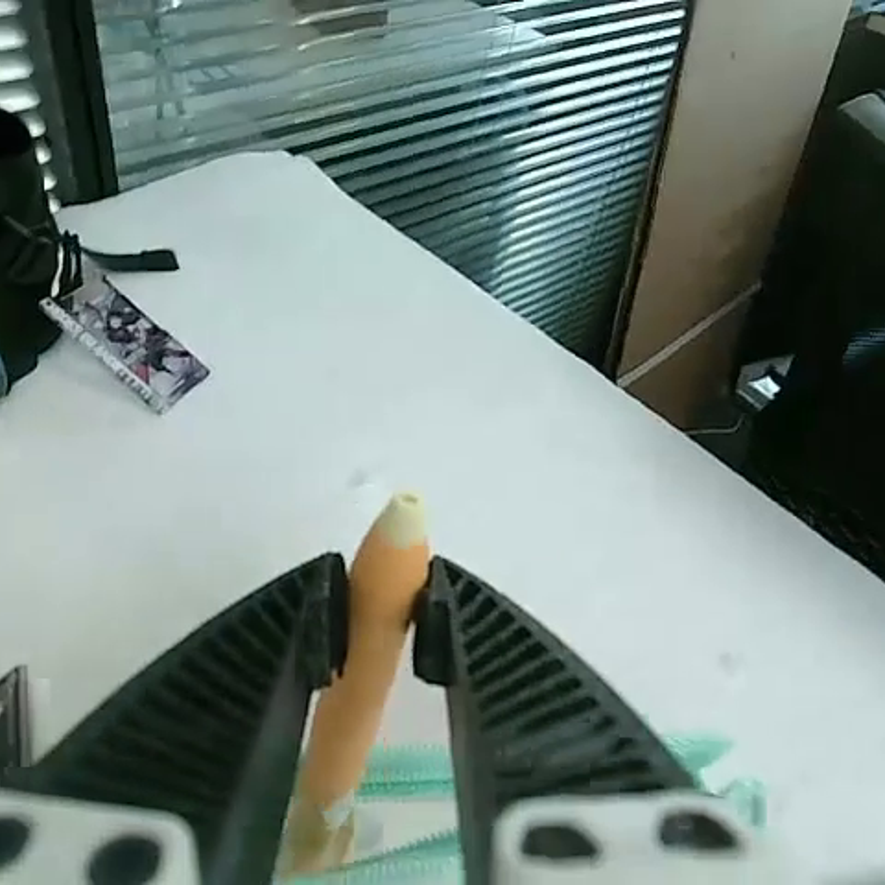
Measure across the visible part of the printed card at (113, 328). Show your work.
Actual size ≈ 9.6 cm
Edges: (74, 292), (185, 395)
Size in the image = √((185 - 74)² + (395 - 292)²) = 151 px
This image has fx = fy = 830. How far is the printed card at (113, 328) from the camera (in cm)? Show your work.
Distance from the camera = focal length · actual size / size in the image = 830 · 9.6 / 151 = 52.8 cm
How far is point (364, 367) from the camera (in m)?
0.567
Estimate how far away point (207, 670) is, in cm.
10.3
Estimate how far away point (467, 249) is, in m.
1.072
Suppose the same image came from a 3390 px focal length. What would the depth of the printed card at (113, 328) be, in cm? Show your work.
Distance from the camera = focal length · actual size / size in the image = 3390 · 9.6 / 151 = 215.5 cm
